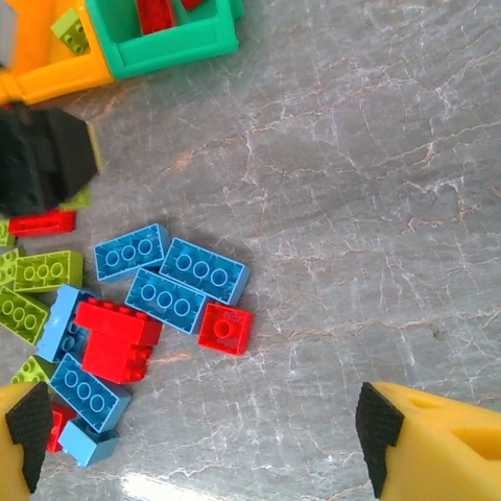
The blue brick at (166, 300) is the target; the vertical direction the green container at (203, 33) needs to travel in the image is down.
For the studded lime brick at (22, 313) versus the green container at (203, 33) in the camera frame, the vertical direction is down.
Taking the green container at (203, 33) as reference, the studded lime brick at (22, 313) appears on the left side in the photo.
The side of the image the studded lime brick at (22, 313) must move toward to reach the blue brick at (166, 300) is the right.
